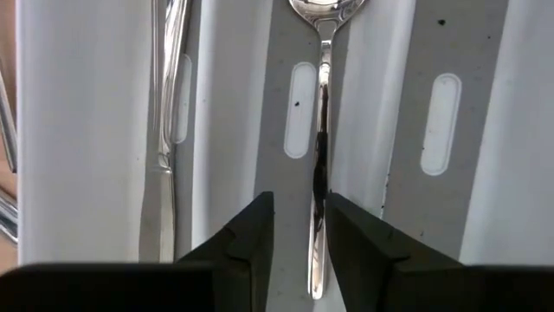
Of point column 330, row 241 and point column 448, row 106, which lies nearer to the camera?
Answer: point column 330, row 241
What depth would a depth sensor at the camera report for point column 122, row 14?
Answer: 12.0 cm
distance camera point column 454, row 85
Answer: 11.7 cm
